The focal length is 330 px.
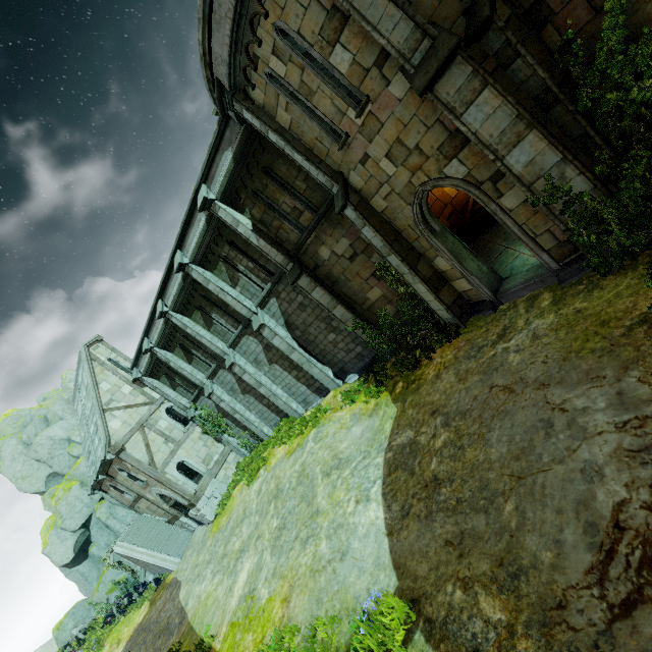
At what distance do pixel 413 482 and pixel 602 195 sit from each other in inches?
274

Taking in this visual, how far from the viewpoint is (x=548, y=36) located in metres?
5.91

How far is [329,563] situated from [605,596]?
561 cm

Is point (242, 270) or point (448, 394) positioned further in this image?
point (242, 270)

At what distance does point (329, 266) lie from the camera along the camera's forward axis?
1314cm

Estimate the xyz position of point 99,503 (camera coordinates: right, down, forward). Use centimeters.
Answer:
(-2003, 1571, 2881)

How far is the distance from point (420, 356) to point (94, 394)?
20.0 metres

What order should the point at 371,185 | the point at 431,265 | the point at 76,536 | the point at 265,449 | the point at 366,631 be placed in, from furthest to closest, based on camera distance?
the point at 76,536 → the point at 265,449 → the point at 431,265 → the point at 371,185 → the point at 366,631

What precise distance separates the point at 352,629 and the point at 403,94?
10808 mm

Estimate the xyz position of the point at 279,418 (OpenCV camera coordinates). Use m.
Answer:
(-2.80, 5.57, 19.69)

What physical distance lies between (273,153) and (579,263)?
9756 millimetres

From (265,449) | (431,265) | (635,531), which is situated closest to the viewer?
(635,531)

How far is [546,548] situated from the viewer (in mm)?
4457

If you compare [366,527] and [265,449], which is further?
[265,449]

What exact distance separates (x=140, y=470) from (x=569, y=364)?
22.0 meters

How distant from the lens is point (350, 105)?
7.62 metres

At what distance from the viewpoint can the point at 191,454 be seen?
2147 cm

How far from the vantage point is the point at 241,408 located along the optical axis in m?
20.4

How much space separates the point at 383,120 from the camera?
7.57 meters

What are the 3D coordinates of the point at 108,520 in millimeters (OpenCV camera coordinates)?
(-18827, 16799, 28219)

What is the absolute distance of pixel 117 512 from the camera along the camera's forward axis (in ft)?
94.1

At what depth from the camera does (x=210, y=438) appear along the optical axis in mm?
22750

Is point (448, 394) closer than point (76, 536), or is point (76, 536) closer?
point (448, 394)
